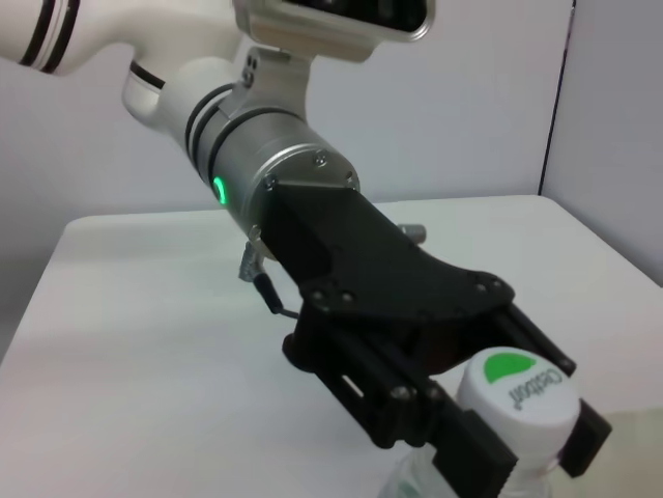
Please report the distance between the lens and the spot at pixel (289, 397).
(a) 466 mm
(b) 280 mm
(a)
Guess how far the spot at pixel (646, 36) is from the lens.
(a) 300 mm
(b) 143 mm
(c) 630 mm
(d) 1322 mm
(c)
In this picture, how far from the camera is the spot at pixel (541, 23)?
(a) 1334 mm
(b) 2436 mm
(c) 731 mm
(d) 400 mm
(c)
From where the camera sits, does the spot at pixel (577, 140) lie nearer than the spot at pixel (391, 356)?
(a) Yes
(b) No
(b)
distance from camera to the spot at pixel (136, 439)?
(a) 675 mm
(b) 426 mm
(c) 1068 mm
(b)
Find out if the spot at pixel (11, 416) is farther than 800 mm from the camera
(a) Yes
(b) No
(b)
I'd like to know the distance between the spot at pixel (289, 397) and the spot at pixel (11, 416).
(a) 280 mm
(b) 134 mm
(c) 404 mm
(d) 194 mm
(d)
